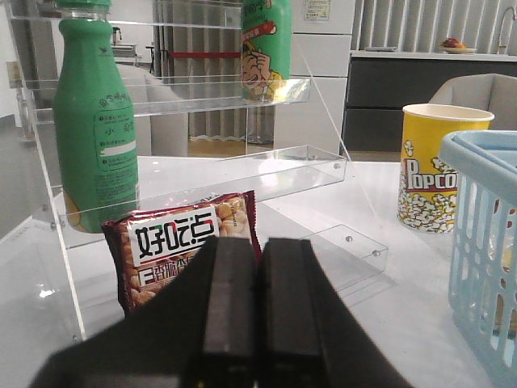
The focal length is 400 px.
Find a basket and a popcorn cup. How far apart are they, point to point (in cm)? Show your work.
Basket: at (485, 242), depth ≈ 33.5 cm
Popcorn cup: at (437, 173), depth ≈ 55.5 cm
Difference across the image ≈ 8.4 cm
Depth difference = 55.5 - 33.5 = 22.0 cm
Total distance = sqrt(difference across the image^2 + depth difference^2) = sqrt(8.4^2 + 22.0^2) = 23.5 cm
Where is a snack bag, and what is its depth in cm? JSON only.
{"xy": [181, 242], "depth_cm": 34.0}
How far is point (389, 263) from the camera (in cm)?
51.0
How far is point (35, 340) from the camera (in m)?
0.366
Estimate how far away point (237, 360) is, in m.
0.069
